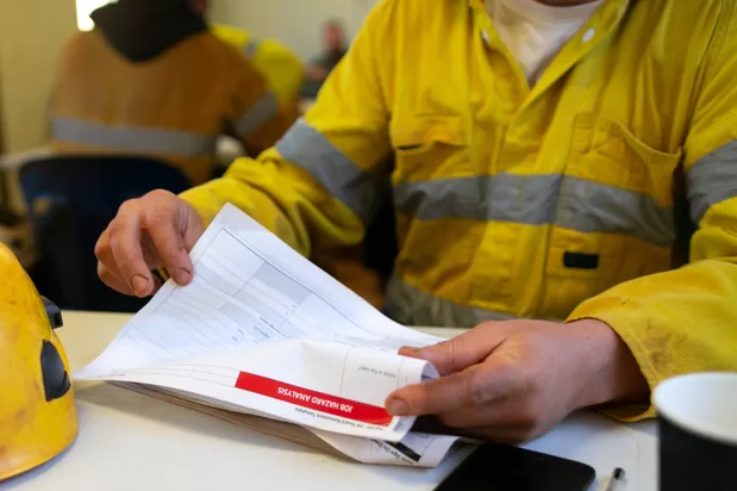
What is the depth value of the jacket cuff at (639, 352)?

626 mm.

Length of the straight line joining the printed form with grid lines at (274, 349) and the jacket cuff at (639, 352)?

Somewhere around 236 mm.

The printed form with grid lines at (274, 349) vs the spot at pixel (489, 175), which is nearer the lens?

Pretty sure it's the printed form with grid lines at (274, 349).

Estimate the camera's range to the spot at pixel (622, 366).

That's 636 mm.

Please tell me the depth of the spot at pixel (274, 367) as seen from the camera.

652 mm or so.

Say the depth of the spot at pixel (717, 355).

Its depth is about 635 mm.

